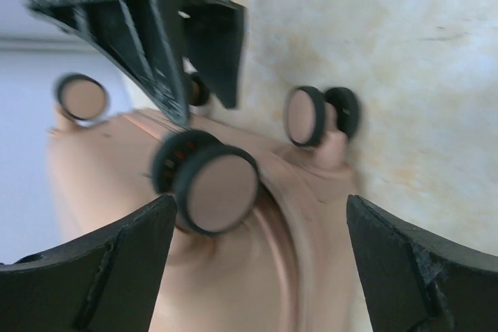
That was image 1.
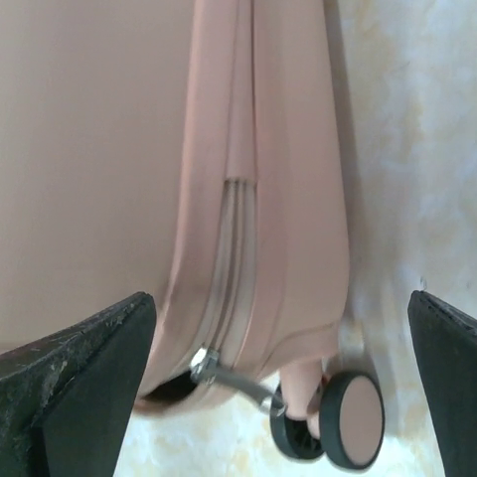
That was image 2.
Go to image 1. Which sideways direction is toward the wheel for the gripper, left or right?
left

